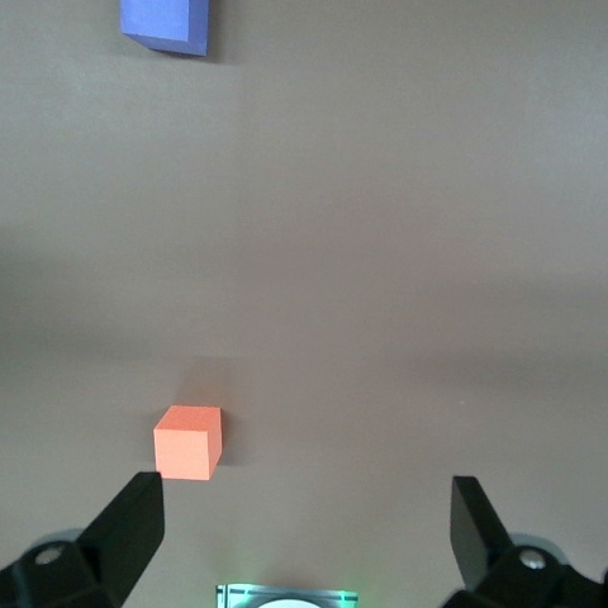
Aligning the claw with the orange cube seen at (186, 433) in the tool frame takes 16.1 cm to the left and 12.7 cm down.
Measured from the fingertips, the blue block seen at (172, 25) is 42.6 cm away.
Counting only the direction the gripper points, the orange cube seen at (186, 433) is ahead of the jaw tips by 37.2 cm.
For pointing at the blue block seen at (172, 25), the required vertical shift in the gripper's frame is up.
